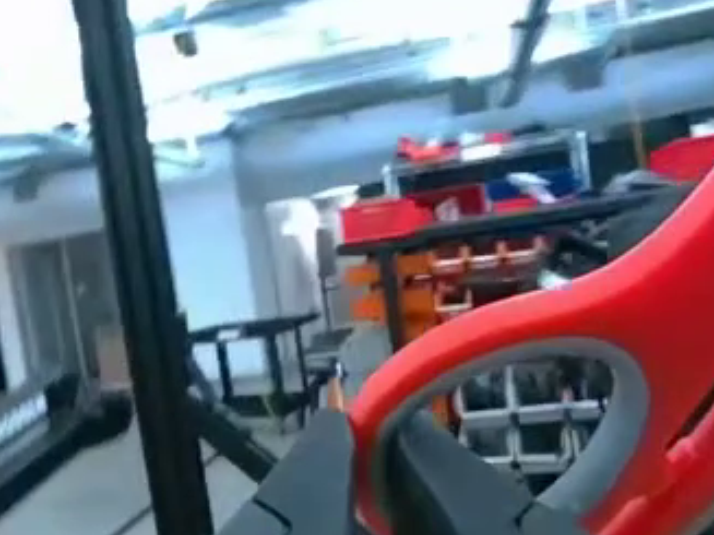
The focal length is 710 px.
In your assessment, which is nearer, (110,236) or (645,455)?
(645,455)

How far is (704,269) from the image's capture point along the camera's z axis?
0.322ft

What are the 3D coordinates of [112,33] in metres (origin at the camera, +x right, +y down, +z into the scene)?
(-0.178, -0.169, 0.507)

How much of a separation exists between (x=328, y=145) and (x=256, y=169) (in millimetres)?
519

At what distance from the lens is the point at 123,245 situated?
51.3cm

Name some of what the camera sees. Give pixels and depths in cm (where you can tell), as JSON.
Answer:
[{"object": "red handles", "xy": [643, 405], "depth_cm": 10.1}, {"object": "handle ring", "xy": [363, 422]}]

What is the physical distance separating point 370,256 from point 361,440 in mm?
2354

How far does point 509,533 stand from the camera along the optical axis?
2.61 inches

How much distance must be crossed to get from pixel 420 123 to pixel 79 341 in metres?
2.71

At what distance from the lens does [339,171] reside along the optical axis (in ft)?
15.98

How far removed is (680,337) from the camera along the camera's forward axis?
0.10m

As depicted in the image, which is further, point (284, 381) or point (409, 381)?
point (284, 381)

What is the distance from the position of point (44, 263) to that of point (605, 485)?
4.97 meters

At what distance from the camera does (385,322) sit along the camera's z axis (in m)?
2.51

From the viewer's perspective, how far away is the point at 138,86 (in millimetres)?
522

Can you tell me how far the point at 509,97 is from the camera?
4.73m

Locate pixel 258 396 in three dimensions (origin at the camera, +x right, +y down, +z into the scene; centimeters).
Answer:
(-69.6, 90.5, 486.3)

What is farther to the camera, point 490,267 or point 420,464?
point 490,267
